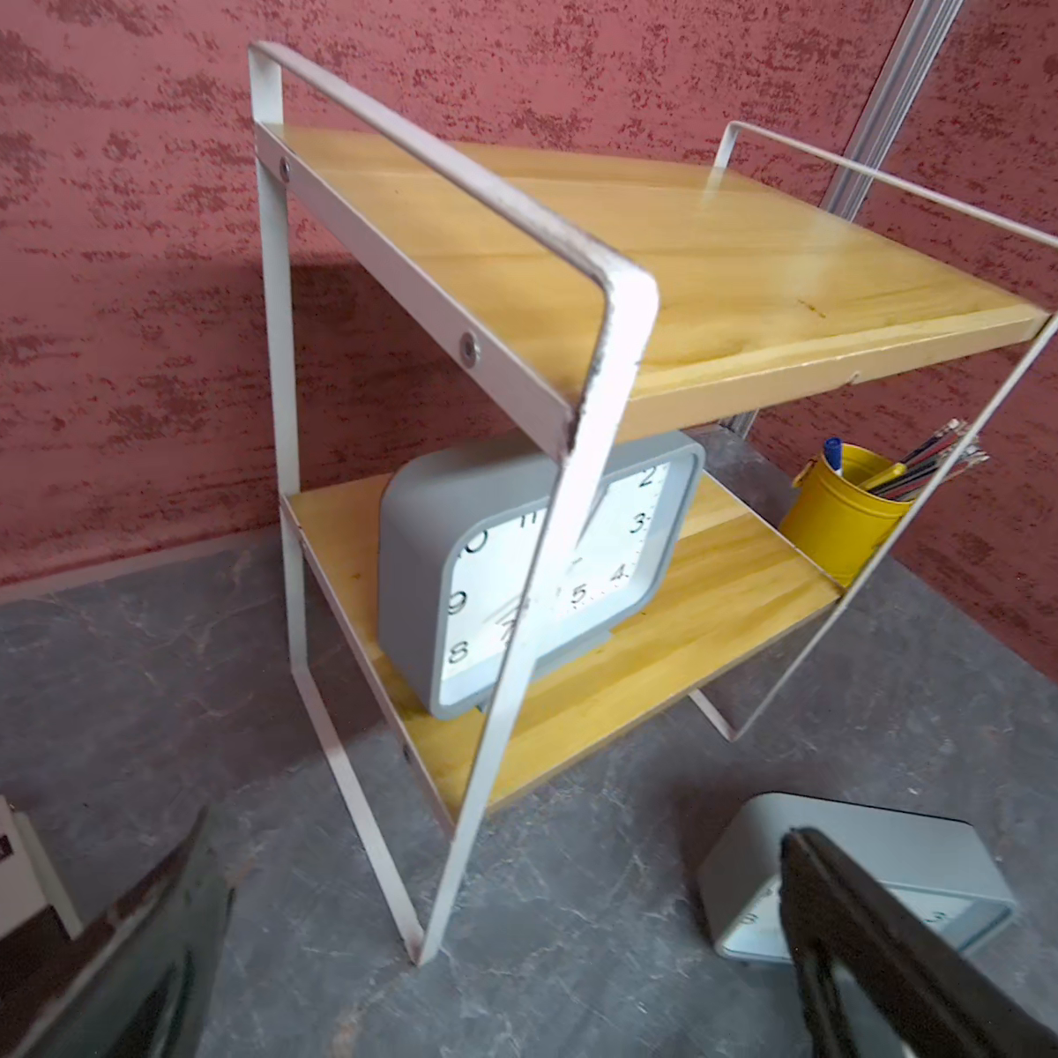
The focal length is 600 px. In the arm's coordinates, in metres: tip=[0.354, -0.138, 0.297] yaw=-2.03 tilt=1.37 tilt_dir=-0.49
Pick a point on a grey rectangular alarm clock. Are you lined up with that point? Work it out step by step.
Grey rectangular alarm clock: pixel (927, 857)
Where the gripper would land if lowered vertically: below the image
Gap right in the image ~ 0.273 m
Gap up in the image ~ 0.105 m
Image right, in the arm's axes = (cos(yaw), sin(yaw)) = (cos(-2.03), sin(-2.03)) = (-0.443, -0.896)
Image up, in the arm's axes = (-sin(yaw), cos(yaw)) = (0.896, -0.443)
Move = gap right * image right + gap up * image up = 0.273 * (-0.443, -0.896) + 0.105 * (0.896, -0.443) = (-0.027, -0.291) m
New position = tip + move = (0.354, -0.138) + (-0.027, -0.291) = (0.327, -0.429) m
Length of the move = sqrt((-0.027)**2 + (-0.291)**2) = 0.292 m
Lined up (within 0.02 m)? 0.292 >= 0.02, so no
